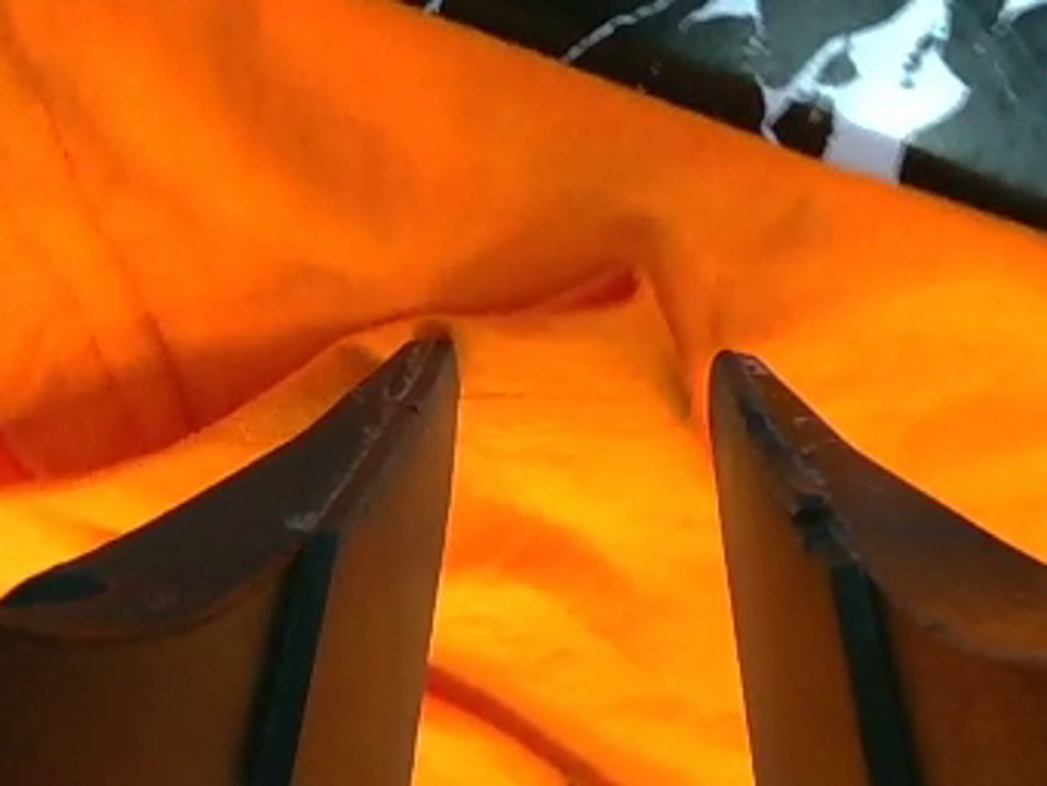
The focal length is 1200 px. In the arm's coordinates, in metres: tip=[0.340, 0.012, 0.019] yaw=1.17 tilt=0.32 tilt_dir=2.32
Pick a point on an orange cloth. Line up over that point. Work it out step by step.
Orange cloth: at (118, 191)
Spot straight below the gripper: (580, 377)
Offset right in the picture ≈ -0.051 m
Offset up in the picture ≈ 0.028 m
Picture right, in the arm's axes = (cos(yaw), sin(yaw)) = (cos(1.17), sin(1.17)) = (0.390, 0.921)
Picture up, in the arm's axes = (-sin(yaw), cos(yaw)) = (-0.921, 0.390)
Move = offset right × picture right + offset up × picture up = -0.051 × (0.390, 0.921) + 0.028 × (-0.921, 0.390) = (-0.046, -0.036) m
Target = tip + move = (0.340, 0.012) + (-0.046, -0.036) = (0.294, -0.024) m
Length of the move = √((-0.046)² + (-0.036)²) = 0.058 m
Lined up before moving (within 0.02 m)? 0.058 ≥ 0.02, so no
